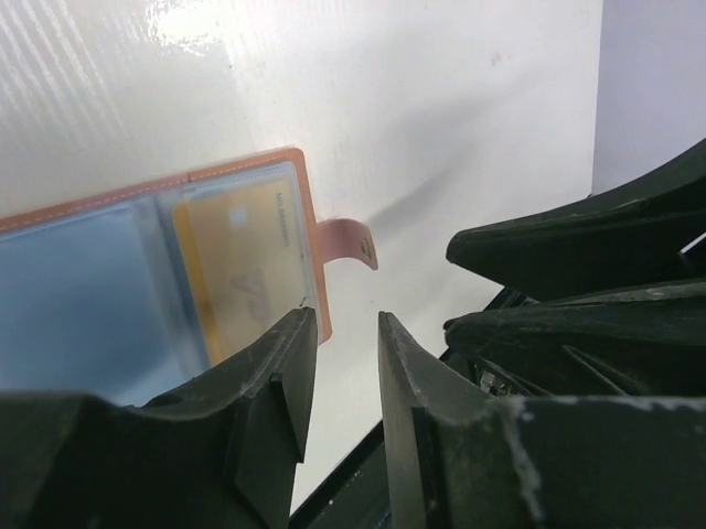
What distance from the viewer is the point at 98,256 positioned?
14.3 centimetres

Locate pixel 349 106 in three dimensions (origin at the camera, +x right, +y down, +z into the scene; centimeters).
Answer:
(-0.4, -8.4, 22.1)

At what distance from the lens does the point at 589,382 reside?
143 mm

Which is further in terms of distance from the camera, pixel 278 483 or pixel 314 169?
pixel 314 169

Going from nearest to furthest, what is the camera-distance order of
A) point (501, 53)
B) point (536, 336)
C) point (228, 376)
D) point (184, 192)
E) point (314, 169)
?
point (228, 376), point (536, 336), point (184, 192), point (314, 169), point (501, 53)

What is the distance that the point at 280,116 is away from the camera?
19.2 centimetres

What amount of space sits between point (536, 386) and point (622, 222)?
74mm

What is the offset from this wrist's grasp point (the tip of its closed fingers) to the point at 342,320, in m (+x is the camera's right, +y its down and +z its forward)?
(-0.004, 0.013, 0.099)

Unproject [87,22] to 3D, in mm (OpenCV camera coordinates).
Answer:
(-84, -77, 133)

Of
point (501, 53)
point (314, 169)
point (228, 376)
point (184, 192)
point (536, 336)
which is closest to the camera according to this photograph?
point (228, 376)

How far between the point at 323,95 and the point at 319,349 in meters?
0.13

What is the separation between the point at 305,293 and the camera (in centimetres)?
21.7

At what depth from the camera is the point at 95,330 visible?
146 millimetres

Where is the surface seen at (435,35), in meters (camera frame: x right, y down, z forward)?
(0.048, -0.144, 0.264)

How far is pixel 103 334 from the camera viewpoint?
148 millimetres

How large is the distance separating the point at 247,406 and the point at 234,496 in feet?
0.05

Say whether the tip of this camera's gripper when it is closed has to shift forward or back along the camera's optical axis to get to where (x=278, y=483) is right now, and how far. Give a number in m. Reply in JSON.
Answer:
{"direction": "back", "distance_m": 0.057}

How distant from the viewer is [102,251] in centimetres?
14.3

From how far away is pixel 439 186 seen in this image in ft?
0.98

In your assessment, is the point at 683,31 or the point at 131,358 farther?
the point at 683,31

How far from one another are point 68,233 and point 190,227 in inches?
1.61

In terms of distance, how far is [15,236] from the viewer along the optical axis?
4.93 inches

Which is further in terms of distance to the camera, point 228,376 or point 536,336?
point 536,336

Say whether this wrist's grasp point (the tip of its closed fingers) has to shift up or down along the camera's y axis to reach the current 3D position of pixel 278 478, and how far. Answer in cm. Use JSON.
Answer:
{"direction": "down", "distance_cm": 2.9}

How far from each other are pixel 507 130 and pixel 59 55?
32.0 cm

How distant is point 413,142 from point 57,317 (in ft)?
0.68

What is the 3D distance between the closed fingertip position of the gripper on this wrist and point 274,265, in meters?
0.06
